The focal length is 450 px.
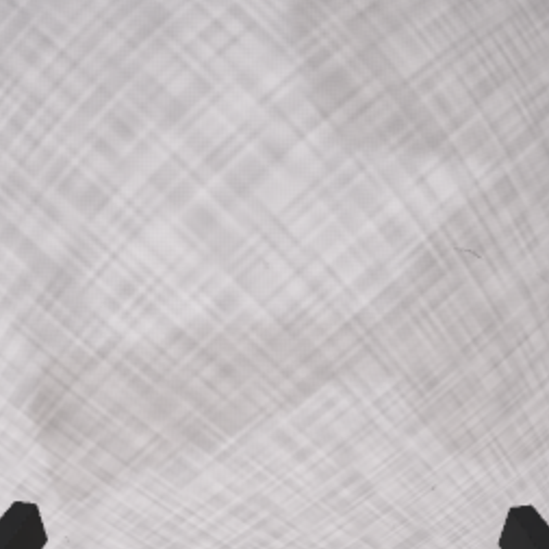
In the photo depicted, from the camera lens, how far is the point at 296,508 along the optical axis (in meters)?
0.09

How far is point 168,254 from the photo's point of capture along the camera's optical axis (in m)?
0.07

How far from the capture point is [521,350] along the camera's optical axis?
84 millimetres

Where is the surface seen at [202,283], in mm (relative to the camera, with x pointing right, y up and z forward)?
(-11, -1, 72)

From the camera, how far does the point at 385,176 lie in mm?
71

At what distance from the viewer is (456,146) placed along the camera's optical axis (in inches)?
2.80

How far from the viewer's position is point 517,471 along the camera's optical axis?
0.311 ft

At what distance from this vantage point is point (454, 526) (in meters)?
0.10

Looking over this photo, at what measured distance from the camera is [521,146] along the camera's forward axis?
0.07 metres

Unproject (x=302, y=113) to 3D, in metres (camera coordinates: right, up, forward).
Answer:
(0.004, 0.025, 0.067)

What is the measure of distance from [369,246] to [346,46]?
3.3 centimetres

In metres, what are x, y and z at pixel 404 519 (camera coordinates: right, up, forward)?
(0.032, -0.057, 0.094)

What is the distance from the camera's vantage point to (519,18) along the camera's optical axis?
65 mm
